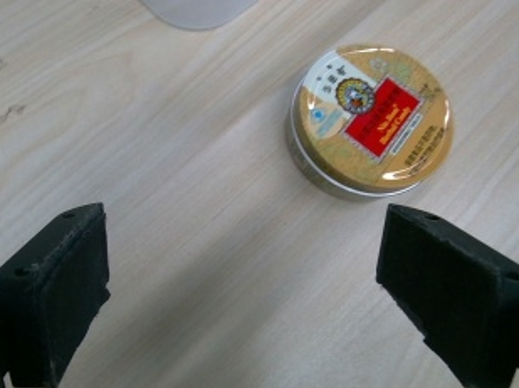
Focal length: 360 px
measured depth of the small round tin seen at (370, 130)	15.4 centimeters
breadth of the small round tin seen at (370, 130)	7.0 centimeters
